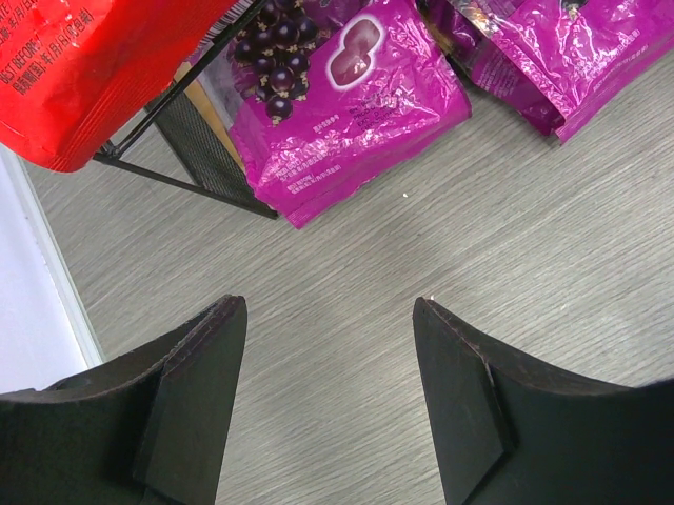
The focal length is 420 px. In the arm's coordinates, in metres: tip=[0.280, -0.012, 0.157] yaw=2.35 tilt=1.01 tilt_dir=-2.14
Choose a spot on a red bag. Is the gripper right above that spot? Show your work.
Red bag: pixel (82, 62)
Spot straight below the gripper: (399, 300)
Error right in the image ≈ -0.048 m
Error up in the image ≈ 0.067 m
Image right, in the arm's axes = (cos(yaw), sin(yaw)) = (cos(2.35), sin(2.35)) = (-0.703, 0.711)
Image up, in the arm's axes = (-sin(yaw), cos(yaw)) = (-0.711, -0.703)
Move = error right * image right + error up * image up = -0.048 * (-0.703, 0.711) + 0.067 * (-0.711, -0.703) = (-0.014, -0.081) m
Goal = tip + move = (0.280, -0.012) + (-0.014, -0.081) = (0.266, -0.093) m
Length of the move = sqrt((-0.014)^2 + (-0.081)^2) = 0.082 m
Lined up (within 0.02 m)? 0.082 >= 0.02, so no
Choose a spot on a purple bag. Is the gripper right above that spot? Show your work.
Purple bag: pixel (331, 118)
Spot straight below the gripper: (399, 300)
Error right in the image ≈ -0.021 m
Error up in the image ≈ 0.101 m
Image right, in the arm's axes = (cos(yaw), sin(yaw)) = (cos(2.35), sin(2.35)) = (-0.703, 0.711)
Image up, in the arm's axes = (-sin(yaw), cos(yaw)) = (-0.711, -0.703)
Move = error right * image right + error up * image up = -0.021 * (-0.703, 0.711) + 0.101 * (-0.711, -0.703) = (-0.057, -0.086) m
Goal = tip + move = (0.280, -0.012) + (-0.057, -0.086) = (0.223, -0.098) m
Length of the move = sqrt((-0.057)^2 + (-0.086)^2) = 0.103 m
Lined up (within 0.02 m)? 0.103 >= 0.02, so no
